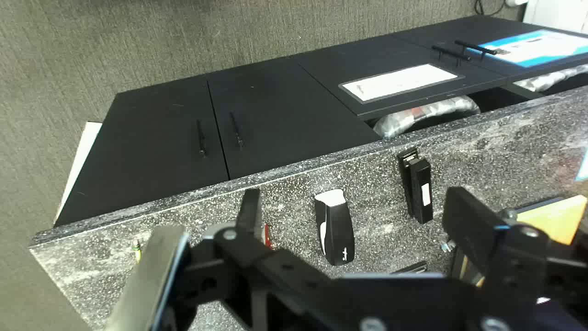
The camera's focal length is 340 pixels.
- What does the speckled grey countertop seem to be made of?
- Granite or a similar stone
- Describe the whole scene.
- A robot gripper is held over a speckled grey counter, with two mostly black, stapler-like objects standing out on it. Behind the counter are dark cabinets with black handles, with papers lying on some of them. A textured grey-brown surface fills the background.
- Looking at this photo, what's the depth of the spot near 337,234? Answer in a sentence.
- Looking through the camera, the spot near 337,234 is about 0.579 metres away.
